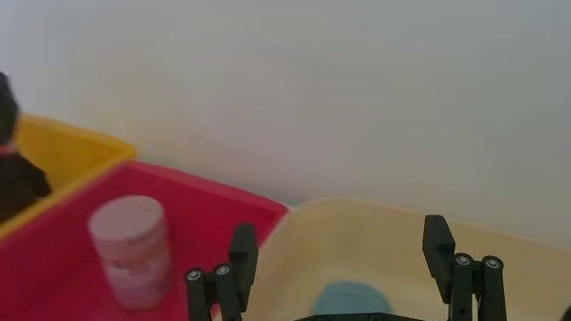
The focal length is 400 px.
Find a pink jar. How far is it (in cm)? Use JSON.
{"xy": [127, 228], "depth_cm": 28.0}
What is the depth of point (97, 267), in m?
0.344
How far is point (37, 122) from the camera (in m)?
0.417
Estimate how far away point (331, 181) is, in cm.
42.5
